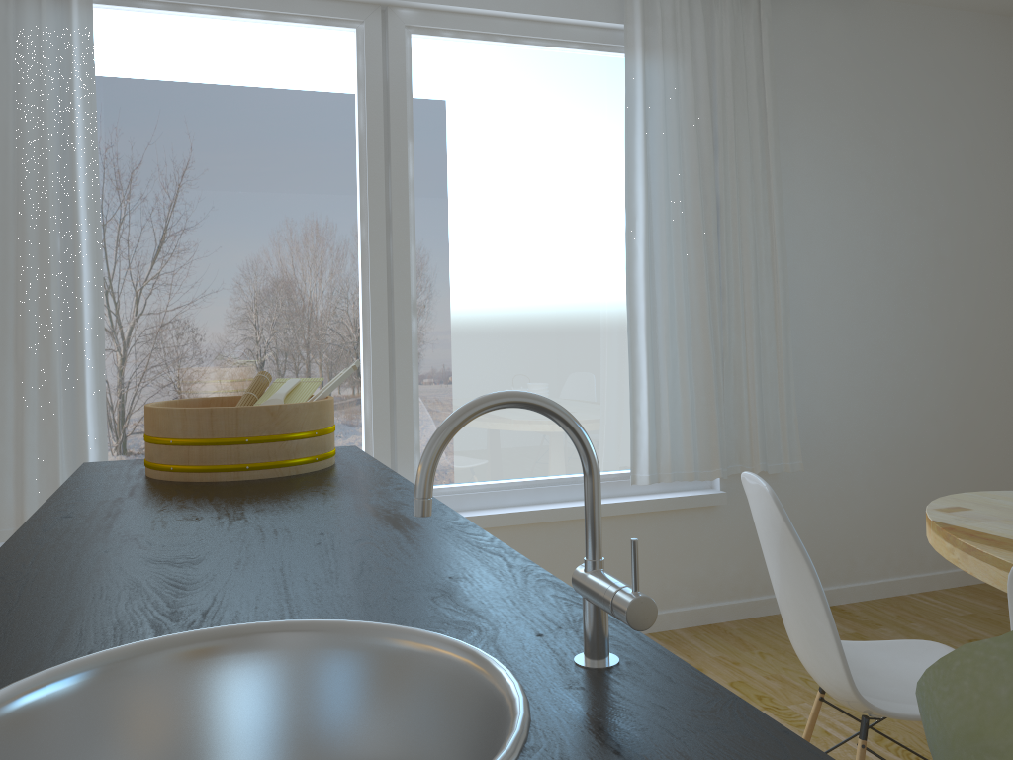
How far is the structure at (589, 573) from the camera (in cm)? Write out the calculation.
Opposite edges: (442, 422), (656, 619)
True span ≈ 21.3 cm
Span in the image = √((656 − 442)² + (619 − 422)²) = 291 px
Focal length ≈ 880 px
Depth = focal length × true span / span in the image = 880 × 21.3 / 291 = 64.4 cm
